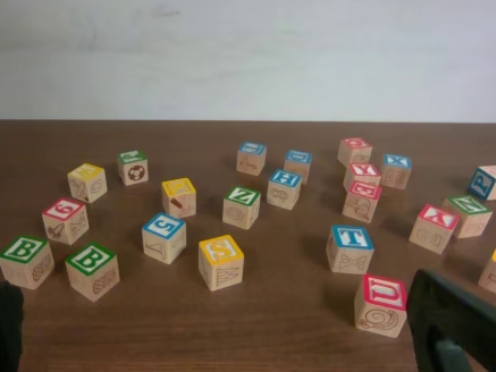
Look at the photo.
For the yellow-faced cube at (x=87, y=183), the width is 1.6 in.
The yellow-faced cube at (x=87, y=183) lies at roughly 16.1 in from the camera.
